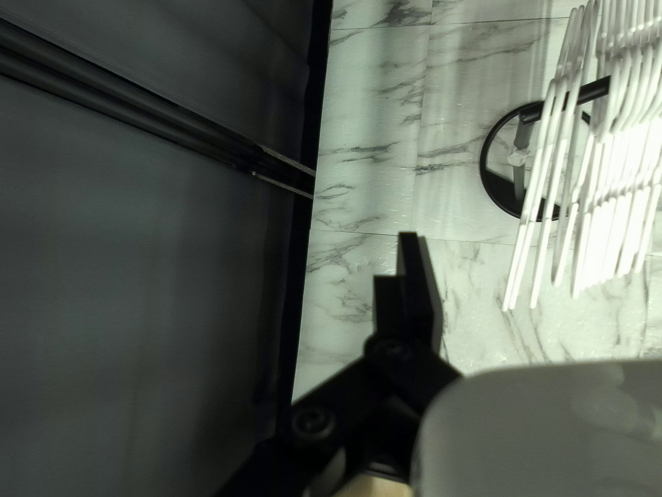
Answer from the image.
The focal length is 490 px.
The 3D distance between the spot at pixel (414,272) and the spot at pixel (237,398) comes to 74 cm.
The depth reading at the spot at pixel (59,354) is 52 cm.
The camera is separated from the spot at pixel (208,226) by 73 cm.
